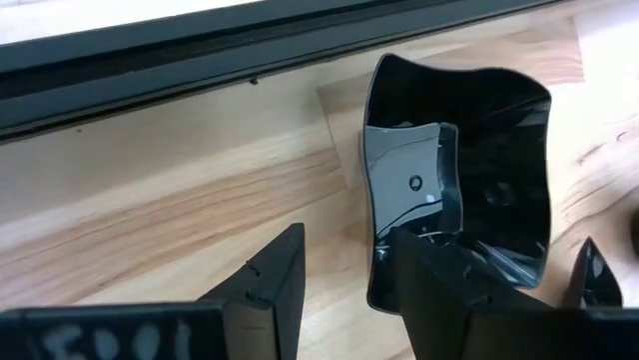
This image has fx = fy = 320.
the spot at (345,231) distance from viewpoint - 0.138m
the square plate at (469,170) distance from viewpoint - 0.144m
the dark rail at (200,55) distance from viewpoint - 0.103m
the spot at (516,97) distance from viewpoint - 0.132m
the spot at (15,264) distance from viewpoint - 0.098m
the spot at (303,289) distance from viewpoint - 0.096m
